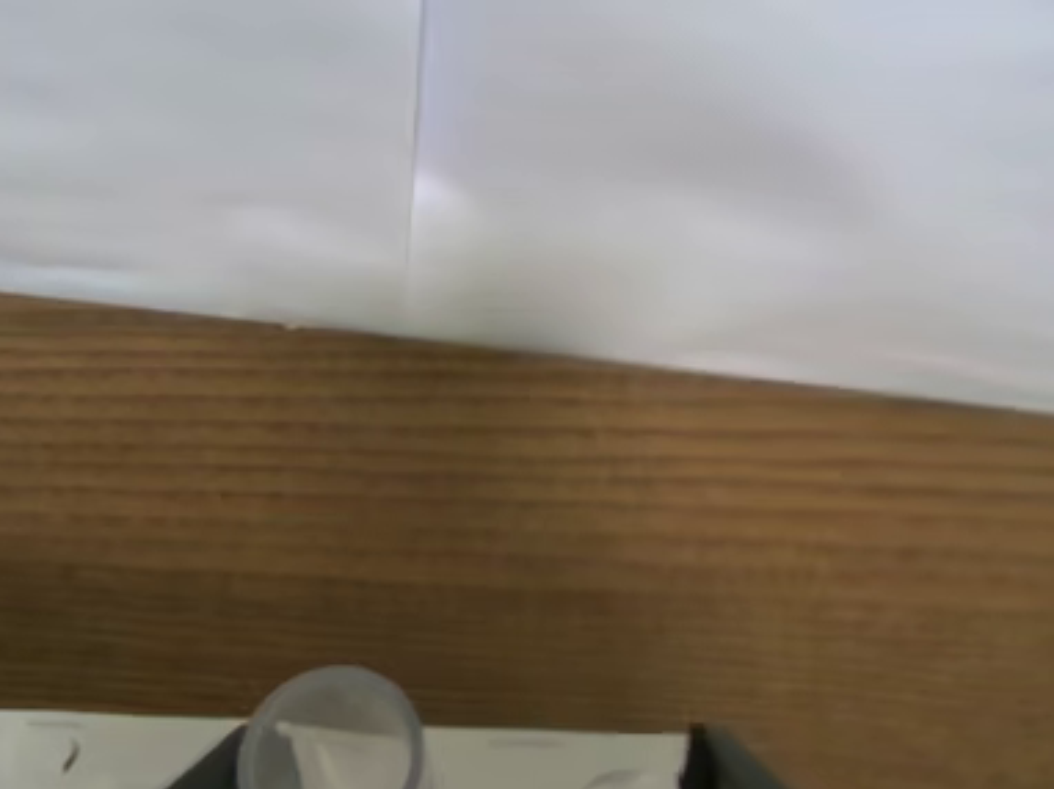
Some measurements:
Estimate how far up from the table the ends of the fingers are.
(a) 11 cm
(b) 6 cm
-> a
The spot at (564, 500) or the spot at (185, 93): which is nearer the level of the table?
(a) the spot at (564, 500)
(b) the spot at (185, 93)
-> a
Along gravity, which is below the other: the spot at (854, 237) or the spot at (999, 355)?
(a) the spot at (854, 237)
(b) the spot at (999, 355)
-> b
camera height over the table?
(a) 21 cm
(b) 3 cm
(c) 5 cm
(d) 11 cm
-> a
